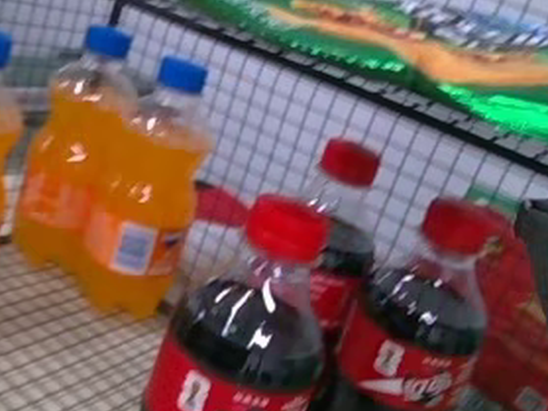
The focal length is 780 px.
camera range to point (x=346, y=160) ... 15in
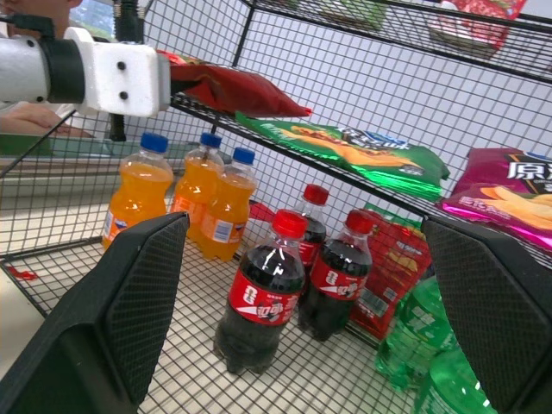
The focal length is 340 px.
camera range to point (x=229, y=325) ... 12in
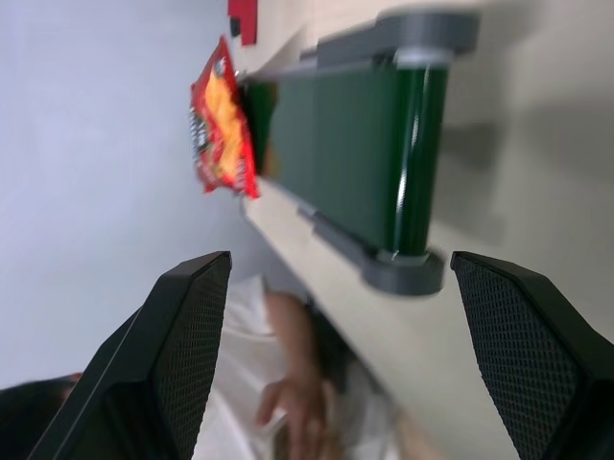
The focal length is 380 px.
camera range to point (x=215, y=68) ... 14in
